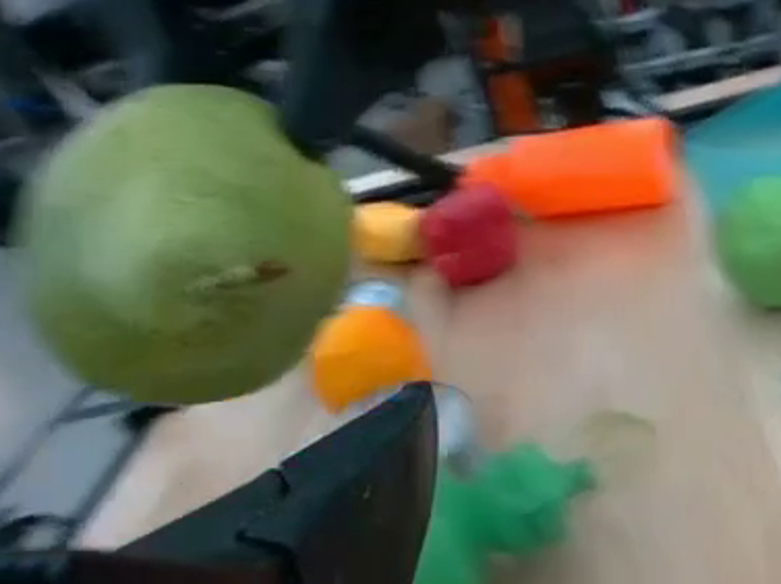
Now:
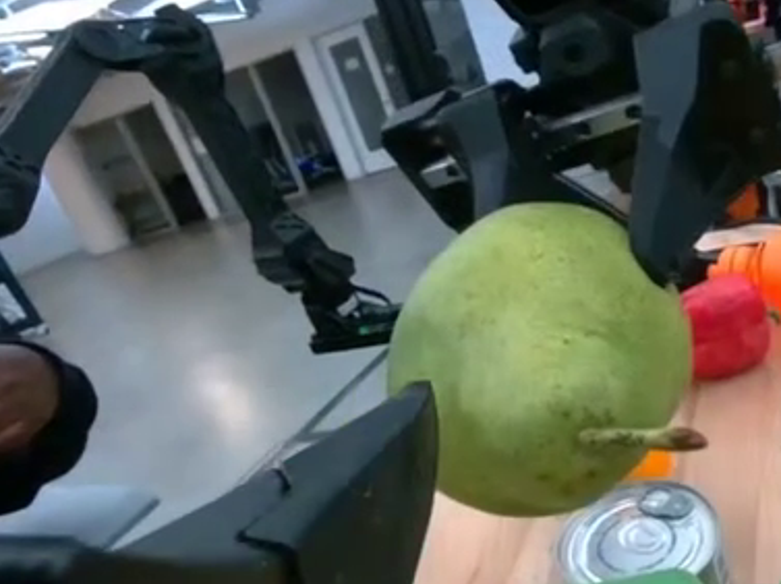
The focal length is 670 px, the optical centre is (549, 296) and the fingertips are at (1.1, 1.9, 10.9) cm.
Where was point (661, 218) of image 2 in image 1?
[312, 94]
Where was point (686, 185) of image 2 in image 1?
[343, 65]
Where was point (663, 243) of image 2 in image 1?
[315, 117]
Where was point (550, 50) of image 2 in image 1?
out of view
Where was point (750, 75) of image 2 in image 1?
out of view
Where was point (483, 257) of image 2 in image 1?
[106, 136]
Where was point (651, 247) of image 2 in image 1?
[300, 122]
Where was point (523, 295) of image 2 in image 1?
[142, 166]
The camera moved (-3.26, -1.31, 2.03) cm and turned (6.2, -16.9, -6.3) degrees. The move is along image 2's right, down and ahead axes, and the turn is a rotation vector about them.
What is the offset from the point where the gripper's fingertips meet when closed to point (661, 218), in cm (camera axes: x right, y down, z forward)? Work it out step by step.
Same point in image 1: (312, 94)
Lens distortion: small
With the camera's turn undone = (312, 94) rotated by (-6.2, 16.9, 6.3) degrees = (539, 167)
Parallax in x = 539 - 661 = -122 px
Pixels from centre = 539 - 549 = -10 px
Depth = (focal length × move right - pixels from centre × move ahead) / parallax = (670 × (-3.26) - (-10) × 2.03) / (-122) = (-2184.2 - (-20.3)) / (-122) = -2163.9 / (-122) = 17.7 cm
Right of the camera = (x - centre x) × depth / focal length = (661 - 549) × 17.7 / 670 = 3.0 cm
Down from the camera = (y - centre y) × depth / focal length = (218 - 296) × 17.7 / 670 = -2.1 cm
From the fingertips = (right, down, depth) - fingertips = (3.0, -2.1, 17.7) - (1.1, 1.9, 10.9) = (1.9, -4.0, 6.8) cm
Between the fingers? no
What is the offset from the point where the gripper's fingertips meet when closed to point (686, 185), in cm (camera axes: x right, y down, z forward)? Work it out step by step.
Same point in image 1: (343, 65)
Lens distortion: small
With the camera's turn undone = (343, 65) rotated by (-6.2, 16.9, 6.3) degrees = (570, 142)
Parallax in x = 570 - 686 = -116 px
Pixels from centre = 570 - 549 = 21 px
Depth = (focal length × move right - pixels from centre × move ahead) / parallax = (670 × (-3.26) - 21 × 2.03) / (-116) = (-2184.2 - 42.63) / (-116) = -2226.83 / (-116) = 19.2 cm
Right of the camera = (x - centre x) × depth / focal length = (686 - 549) × 19.2 / 670 = 3.9 cm
Down from the camera = (y - centre y) × depth / focal length = (185 - 296) × 19.2 / 670 = -3.2 cm
From the fingertips = (right, down, depth) - fingertips = (3.9, -3.2, 19.2) - (1.1, 1.9, 10.9) = (2.8, -5.1, 8.3) cm
Between the fingers? no
